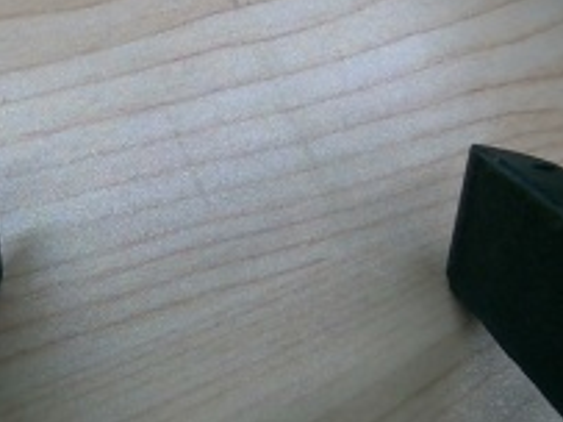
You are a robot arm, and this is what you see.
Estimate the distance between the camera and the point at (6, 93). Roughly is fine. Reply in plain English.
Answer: Roughly 11 cm.
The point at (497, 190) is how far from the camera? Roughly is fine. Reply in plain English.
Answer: That's 8 cm.
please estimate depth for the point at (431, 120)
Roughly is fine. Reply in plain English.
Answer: 12 cm or so.
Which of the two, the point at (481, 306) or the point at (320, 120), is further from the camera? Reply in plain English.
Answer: The farther one is the point at (320, 120).
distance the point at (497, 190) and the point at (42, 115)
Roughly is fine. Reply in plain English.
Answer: Around 8 cm, point to point.
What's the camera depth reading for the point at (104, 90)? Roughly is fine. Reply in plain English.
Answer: 11 cm or so.
